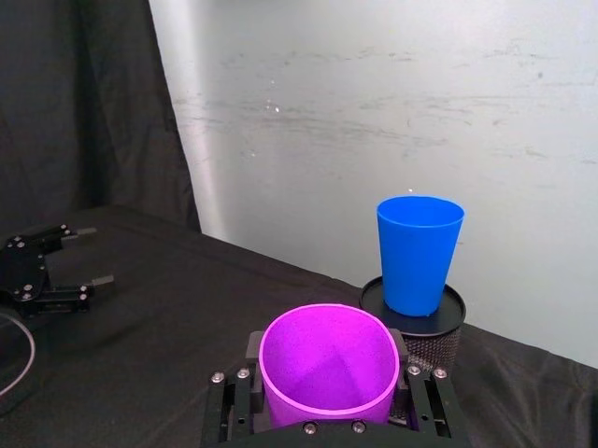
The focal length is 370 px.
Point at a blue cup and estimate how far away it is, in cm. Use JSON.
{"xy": [412, 243], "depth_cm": 25.3}
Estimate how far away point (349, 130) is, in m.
0.732
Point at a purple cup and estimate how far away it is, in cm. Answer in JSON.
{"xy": [329, 357], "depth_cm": 16.6}
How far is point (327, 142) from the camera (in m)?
0.770
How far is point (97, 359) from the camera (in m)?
0.387
